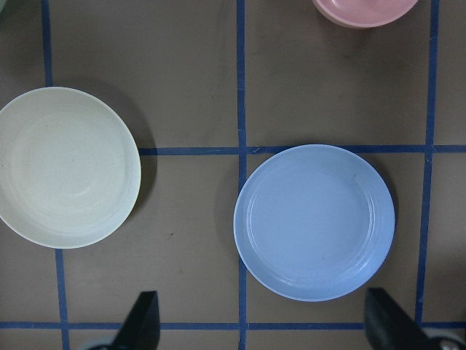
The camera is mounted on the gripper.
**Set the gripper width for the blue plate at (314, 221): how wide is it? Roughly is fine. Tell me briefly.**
Around 203 mm across.

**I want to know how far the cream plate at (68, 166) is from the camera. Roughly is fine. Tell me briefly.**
439 mm.

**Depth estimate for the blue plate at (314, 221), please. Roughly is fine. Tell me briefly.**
Roughly 445 mm from the viewpoint.

